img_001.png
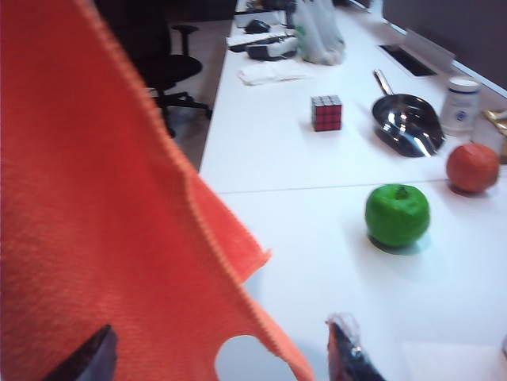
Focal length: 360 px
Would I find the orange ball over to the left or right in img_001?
right

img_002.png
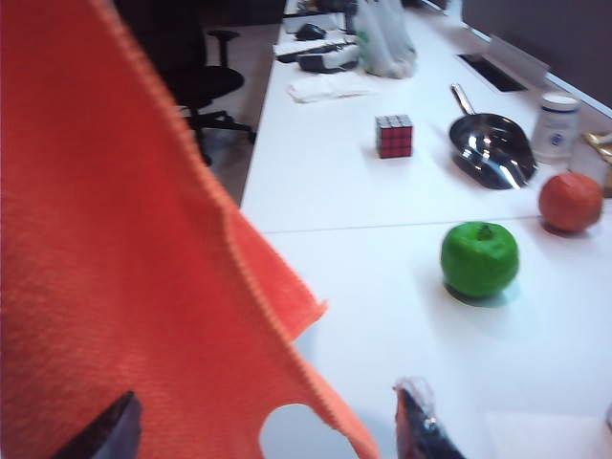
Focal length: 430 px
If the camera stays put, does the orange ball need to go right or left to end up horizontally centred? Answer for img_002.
left

